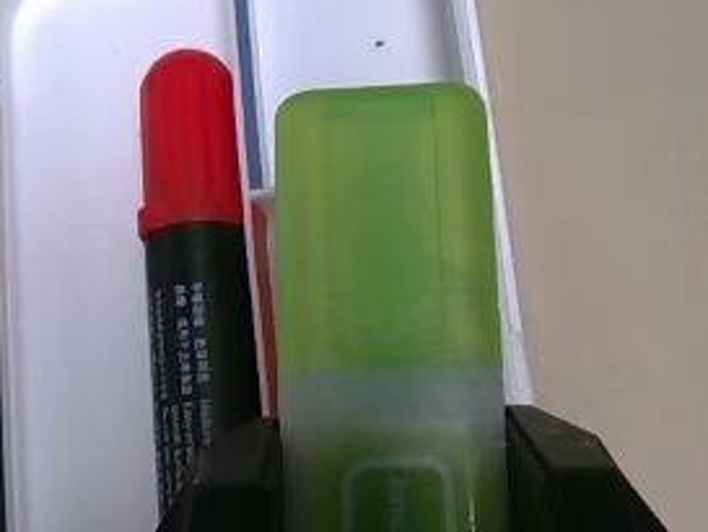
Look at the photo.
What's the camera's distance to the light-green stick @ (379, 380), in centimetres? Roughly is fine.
The light-green stick @ (379, 380) sits about 11 centimetres away.
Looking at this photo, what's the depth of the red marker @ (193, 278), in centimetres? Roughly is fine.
Approximately 16 centimetres.
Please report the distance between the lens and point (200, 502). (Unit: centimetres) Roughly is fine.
The depth is 9 centimetres.
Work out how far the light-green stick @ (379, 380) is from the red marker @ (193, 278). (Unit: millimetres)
Around 61 millimetres, point to point.
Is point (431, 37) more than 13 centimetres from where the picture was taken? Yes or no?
yes
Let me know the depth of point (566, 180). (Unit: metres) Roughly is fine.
I'd estimate 0.17 metres.
